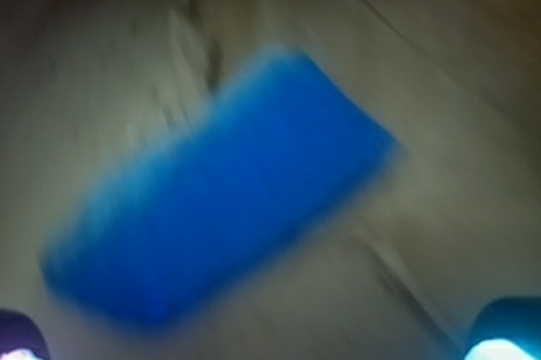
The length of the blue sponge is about 3 in.
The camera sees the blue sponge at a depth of 4 in.
